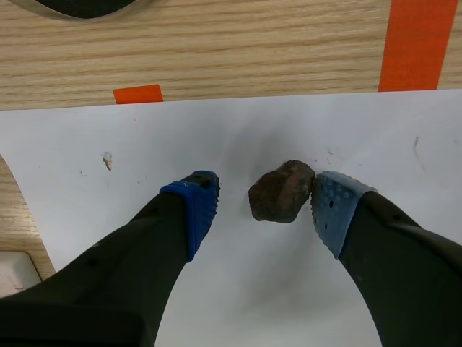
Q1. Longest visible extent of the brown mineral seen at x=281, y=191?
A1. 0.033 meters

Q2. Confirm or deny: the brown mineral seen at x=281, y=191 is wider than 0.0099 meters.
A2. yes

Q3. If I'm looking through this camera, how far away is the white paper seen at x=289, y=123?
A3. 0.117 meters

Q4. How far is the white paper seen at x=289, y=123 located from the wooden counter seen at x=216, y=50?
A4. 0.040 meters

